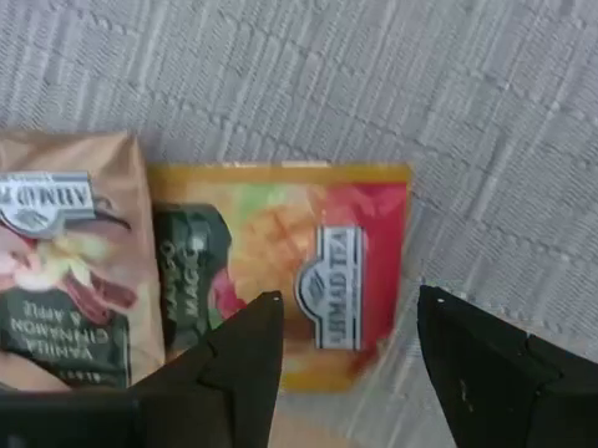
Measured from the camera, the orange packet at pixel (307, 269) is 110 millimeters away.
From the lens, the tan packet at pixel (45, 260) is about 113 millimeters away.
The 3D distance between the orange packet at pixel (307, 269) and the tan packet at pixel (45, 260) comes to 72 millimeters.
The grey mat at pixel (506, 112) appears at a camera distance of 105 millimeters.
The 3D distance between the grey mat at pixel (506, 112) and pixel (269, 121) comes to 63 millimeters.
